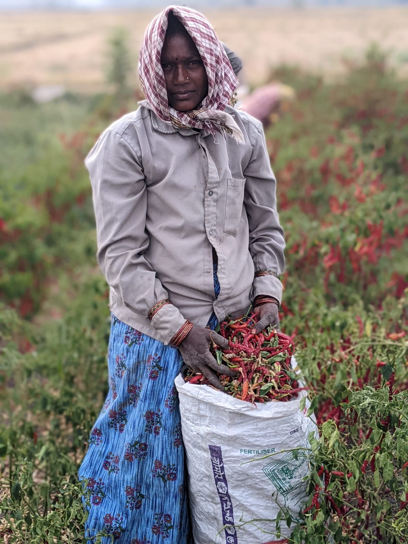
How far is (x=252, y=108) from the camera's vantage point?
768cm

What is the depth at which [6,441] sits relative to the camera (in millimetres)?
2646

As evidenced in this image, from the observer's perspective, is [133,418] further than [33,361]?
No

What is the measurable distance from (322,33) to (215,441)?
4303 cm

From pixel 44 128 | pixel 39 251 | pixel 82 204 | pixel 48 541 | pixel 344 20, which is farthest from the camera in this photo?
pixel 344 20

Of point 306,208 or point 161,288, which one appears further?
point 306,208

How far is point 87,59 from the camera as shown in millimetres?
37469

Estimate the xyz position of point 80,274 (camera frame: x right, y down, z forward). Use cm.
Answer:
(-117, 2, 537)

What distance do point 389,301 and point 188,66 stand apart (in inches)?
77.7

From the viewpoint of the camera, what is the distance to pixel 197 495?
1.89 metres

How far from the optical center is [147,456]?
1.92 meters

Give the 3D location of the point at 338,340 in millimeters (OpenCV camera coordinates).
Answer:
(607, 307, 2539)

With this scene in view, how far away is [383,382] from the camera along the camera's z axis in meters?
2.01

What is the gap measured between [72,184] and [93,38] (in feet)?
138

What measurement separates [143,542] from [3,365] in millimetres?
1340

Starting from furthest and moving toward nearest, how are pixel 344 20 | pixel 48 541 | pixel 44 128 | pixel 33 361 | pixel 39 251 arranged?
pixel 344 20
pixel 44 128
pixel 39 251
pixel 33 361
pixel 48 541

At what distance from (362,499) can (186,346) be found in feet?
2.85

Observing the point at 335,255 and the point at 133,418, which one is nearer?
the point at 133,418

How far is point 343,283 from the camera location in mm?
3520

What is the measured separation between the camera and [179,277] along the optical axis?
1.86 metres

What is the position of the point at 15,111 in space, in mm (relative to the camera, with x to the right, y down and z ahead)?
(-5948, -5068, 17781)

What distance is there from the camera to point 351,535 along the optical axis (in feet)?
6.68

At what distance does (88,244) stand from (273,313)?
9.46ft
